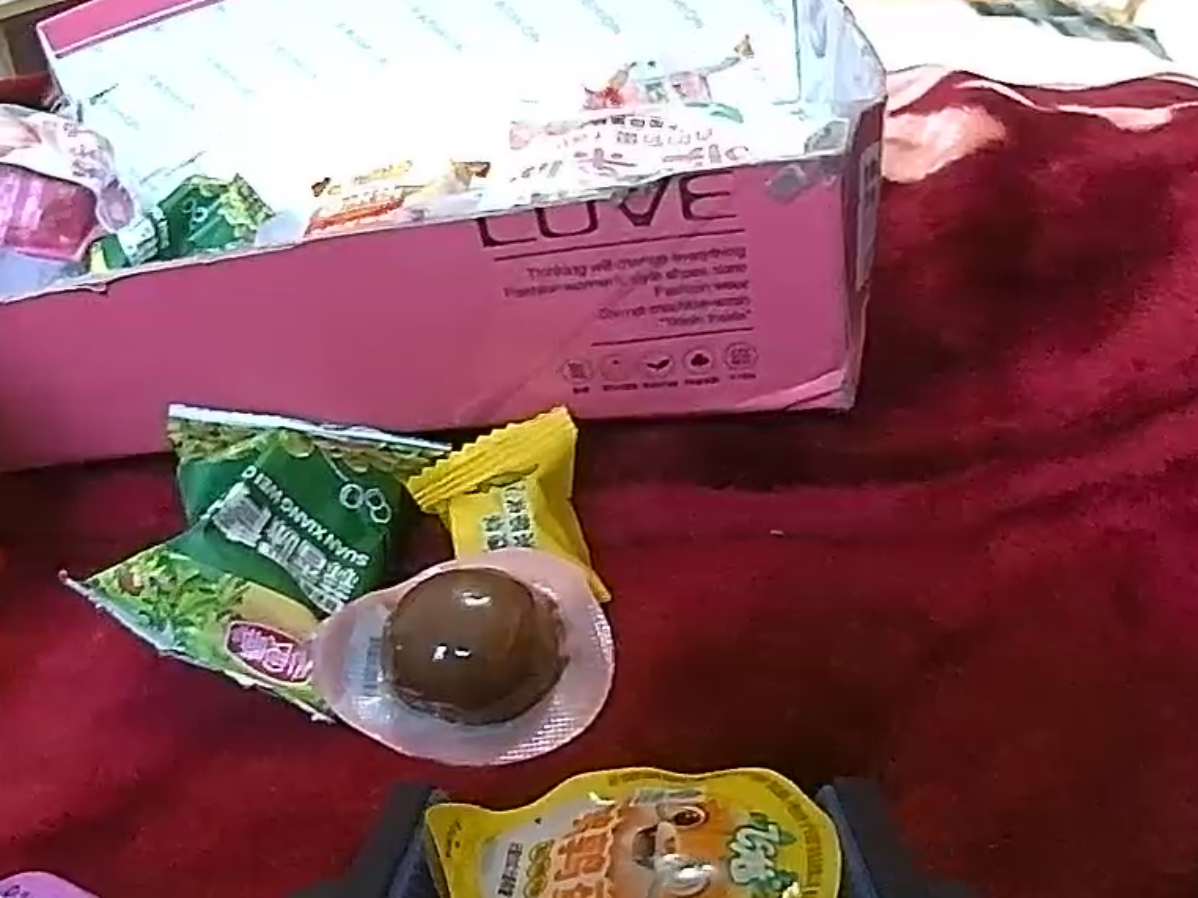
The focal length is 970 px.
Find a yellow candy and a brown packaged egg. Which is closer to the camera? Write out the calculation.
Yellow candy: at (508, 488), depth: about 16.5 cm
Brown packaged egg: at (491, 659), depth: about 13.9 cm
Comparison: 13.9 < 16.5
Closer to the camera: brown packaged egg
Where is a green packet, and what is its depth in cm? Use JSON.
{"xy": [290, 510], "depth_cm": 16.3}
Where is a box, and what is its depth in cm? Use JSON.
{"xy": [709, 290], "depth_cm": 16.3}
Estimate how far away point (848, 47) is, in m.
0.21
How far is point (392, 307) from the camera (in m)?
0.17
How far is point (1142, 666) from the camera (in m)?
0.11
